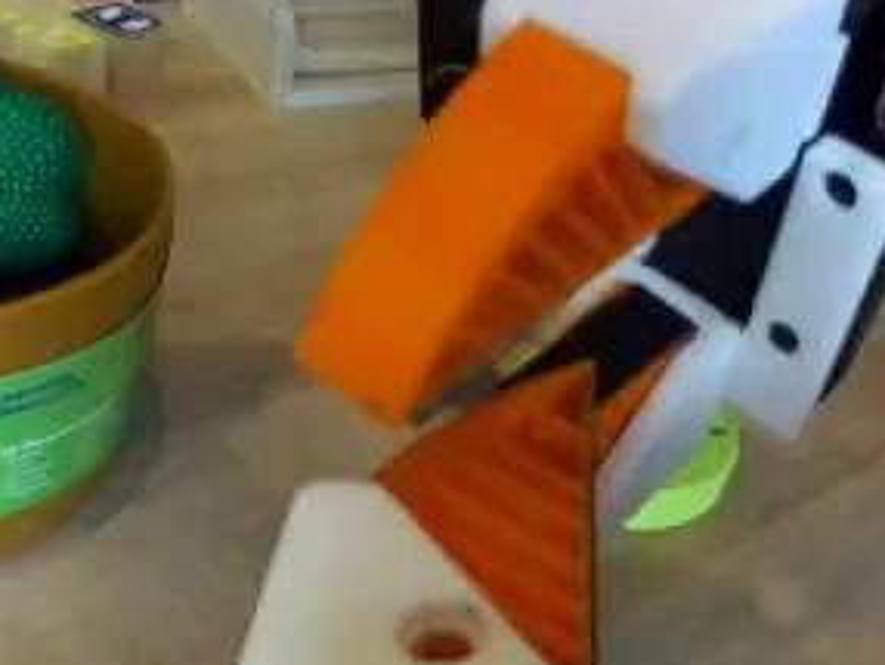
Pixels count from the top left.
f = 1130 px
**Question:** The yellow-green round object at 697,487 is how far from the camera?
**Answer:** 0.397 meters

